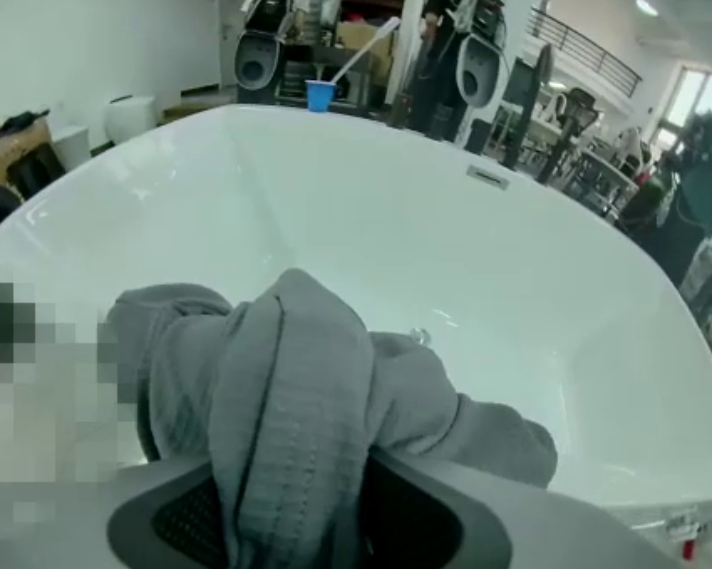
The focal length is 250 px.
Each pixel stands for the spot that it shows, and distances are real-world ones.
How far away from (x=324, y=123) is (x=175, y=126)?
0.356 metres

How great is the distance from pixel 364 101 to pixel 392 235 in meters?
2.192

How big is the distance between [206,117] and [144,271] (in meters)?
0.434

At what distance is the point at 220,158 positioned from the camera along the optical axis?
0.574m

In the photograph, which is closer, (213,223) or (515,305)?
(213,223)

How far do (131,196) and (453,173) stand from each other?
705 mm

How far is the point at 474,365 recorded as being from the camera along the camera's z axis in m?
0.797

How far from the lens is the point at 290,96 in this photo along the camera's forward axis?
2171 millimetres

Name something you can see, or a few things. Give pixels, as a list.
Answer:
- cloth [290,400]

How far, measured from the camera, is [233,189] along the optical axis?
0.626 metres

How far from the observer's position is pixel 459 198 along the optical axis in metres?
0.622

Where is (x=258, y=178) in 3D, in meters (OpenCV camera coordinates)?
(-0.270, -0.315, 0.675)

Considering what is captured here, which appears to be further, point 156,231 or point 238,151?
point 238,151

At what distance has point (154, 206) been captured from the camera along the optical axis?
0.418 metres

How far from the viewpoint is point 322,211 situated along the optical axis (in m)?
0.714

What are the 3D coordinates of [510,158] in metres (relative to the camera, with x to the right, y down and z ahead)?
(0.383, -0.315, 0.569)

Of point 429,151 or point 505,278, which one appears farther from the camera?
point 505,278

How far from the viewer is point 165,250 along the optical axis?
451 mm
